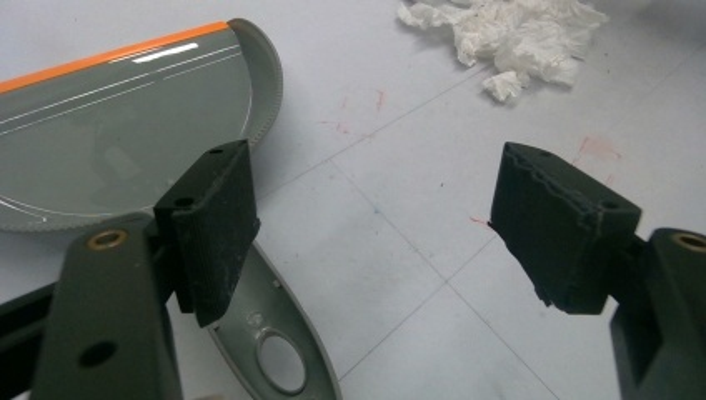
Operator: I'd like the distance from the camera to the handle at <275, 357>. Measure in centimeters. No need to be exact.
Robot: about 13 cm
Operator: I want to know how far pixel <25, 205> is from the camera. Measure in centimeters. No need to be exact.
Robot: about 17 cm
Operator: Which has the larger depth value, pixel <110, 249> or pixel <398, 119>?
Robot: pixel <398, 119>
